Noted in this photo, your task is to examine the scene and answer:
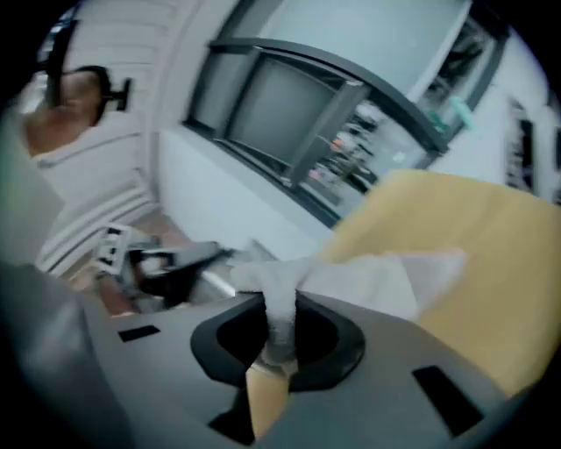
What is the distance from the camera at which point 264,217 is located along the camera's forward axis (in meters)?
0.861

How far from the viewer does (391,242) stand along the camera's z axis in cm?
19.2

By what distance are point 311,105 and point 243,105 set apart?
0.618 meters

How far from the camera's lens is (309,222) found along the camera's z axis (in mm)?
893

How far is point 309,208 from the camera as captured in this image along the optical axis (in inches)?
37.86

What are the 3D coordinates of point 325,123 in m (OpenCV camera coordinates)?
(0.266, -0.618, 0.665)

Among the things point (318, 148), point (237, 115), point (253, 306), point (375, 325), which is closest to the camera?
point (375, 325)

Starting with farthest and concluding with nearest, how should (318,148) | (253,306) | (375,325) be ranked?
(318,148) > (253,306) > (375,325)

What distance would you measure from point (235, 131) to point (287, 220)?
1073 mm

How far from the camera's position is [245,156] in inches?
38.72

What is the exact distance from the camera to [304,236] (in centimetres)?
80.8

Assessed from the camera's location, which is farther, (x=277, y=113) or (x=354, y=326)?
(x=277, y=113)

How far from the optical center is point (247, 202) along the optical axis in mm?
858

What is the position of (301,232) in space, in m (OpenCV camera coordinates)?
(0.125, 0.047, 0.804)

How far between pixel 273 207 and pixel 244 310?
74.9 cm

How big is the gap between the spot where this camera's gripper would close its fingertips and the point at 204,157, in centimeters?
106.6

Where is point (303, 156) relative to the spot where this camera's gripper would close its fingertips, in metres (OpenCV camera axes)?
(0.156, -0.517, 0.723)

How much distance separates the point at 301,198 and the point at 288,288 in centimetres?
92.6

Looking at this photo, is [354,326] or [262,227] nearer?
[354,326]

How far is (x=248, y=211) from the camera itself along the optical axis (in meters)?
0.894

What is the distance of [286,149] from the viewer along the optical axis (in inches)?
42.97

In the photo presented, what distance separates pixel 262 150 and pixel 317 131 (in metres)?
0.612

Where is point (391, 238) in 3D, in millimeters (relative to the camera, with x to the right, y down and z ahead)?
(195, 24, 195)

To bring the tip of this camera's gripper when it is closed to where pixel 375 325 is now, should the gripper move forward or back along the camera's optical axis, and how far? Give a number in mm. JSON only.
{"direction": "back", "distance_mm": 57}

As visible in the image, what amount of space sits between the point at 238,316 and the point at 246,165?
1076 millimetres

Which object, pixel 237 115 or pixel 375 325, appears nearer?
pixel 375 325

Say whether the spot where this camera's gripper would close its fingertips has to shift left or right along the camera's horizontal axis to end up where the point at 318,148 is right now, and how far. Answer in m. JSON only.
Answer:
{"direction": "right", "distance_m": 0.245}
